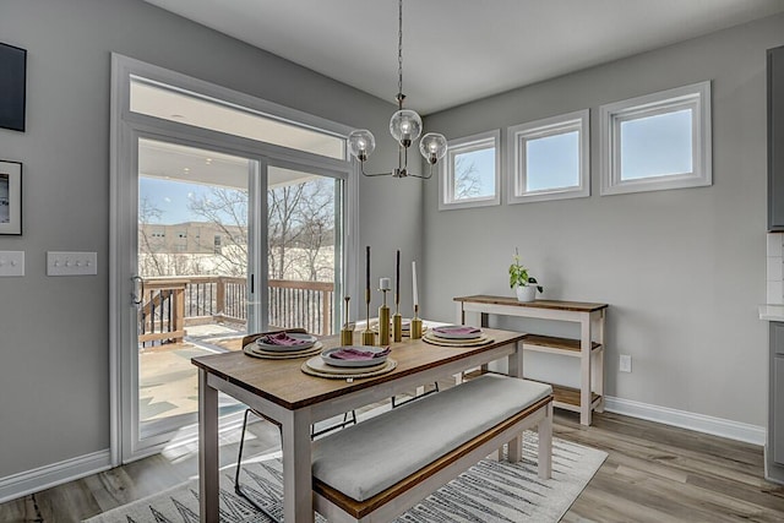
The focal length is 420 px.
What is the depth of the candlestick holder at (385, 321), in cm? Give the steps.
Opposite edges: (385, 290), (384, 346)
True size ≈ 28.5 cm
Size in pixels = √((385 − 384)² + (346 − 290)²) = 56 px
Distance from the camera = focal length × true size ÷ size in pixels = 420 × 28.5 ÷ 56 = 213.8 cm
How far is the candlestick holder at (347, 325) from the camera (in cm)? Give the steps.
Opposite edges: (348, 295), (346, 346)
True size ≈ 24.7 cm
Size in pixels = √((348 − 346)² + (346 − 295)²) = 51 px
Distance from the camera = focal length × true size ÷ size in pixels = 420 × 24.7 ÷ 51 = 203.4 cm
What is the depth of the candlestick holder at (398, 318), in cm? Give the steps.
Opposite edges: (397, 299), (397, 342)
True size ≈ 23.3 cm
Size in pixels = 342 − 299 = 43 px
Distance from the camera = focal length × true size ÷ size in pixels = 420 × 23.3 ÷ 43 = 227.6 cm
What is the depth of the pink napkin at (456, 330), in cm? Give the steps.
Opposite edges: (432, 329), (481, 330)
True size ≈ 27.0 cm
Size in pixels = √((481 − 432)² + (330 − 329)²) = 49 px
Distance from the camera = focal length × true size ÷ size in pixels = 420 × 27.0 ÷ 49 = 231.4 cm
